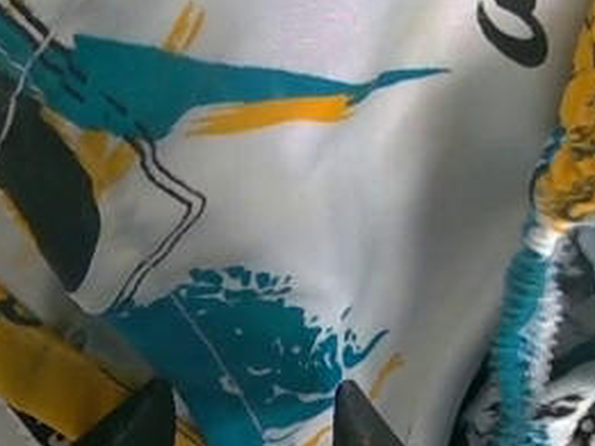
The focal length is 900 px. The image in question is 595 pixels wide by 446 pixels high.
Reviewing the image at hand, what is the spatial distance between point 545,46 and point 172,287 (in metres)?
0.072

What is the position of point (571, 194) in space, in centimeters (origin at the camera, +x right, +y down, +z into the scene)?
(3.8, -0.4, 12.5)

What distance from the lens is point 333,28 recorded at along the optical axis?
0.414 feet

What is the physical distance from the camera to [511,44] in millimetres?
145

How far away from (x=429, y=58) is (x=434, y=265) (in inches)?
1.46

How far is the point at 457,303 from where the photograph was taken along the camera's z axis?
0.161 m

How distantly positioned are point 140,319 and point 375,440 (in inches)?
1.54

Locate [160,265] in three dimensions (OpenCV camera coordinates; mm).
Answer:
(-19, 6, 127)

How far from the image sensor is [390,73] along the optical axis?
137 mm

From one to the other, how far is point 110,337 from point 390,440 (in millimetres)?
44

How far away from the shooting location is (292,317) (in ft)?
0.466

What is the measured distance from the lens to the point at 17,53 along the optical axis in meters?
0.102

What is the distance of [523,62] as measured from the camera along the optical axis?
147 mm

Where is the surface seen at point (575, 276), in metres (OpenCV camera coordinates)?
(0.047, 0.009, 0.153)

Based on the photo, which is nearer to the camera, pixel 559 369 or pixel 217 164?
pixel 217 164

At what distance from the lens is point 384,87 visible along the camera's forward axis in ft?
0.450

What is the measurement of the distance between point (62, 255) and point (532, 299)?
0.070 m

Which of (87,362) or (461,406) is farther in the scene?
(461,406)

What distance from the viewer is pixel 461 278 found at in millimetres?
160

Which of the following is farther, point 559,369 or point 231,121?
point 559,369
